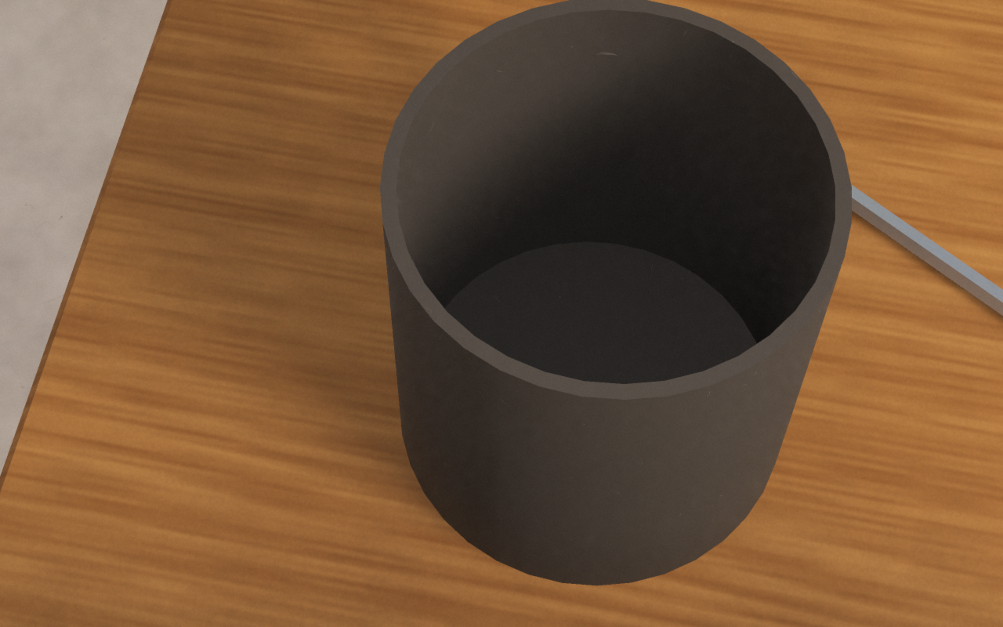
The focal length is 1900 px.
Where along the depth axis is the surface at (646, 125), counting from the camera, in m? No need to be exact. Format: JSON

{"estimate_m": 0.40}

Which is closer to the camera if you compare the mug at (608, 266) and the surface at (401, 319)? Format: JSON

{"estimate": "surface at (401, 319)"}

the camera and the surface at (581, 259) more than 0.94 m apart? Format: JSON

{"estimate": false}

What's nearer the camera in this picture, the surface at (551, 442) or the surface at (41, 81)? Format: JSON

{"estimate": "surface at (551, 442)"}

